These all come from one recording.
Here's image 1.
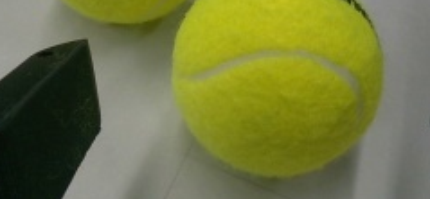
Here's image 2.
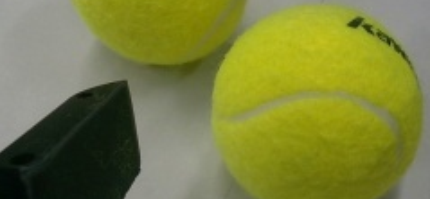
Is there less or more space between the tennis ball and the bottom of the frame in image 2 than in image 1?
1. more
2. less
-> 2. less
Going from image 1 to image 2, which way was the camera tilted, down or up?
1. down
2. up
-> 2. up
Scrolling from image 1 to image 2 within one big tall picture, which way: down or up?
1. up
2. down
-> 1. up
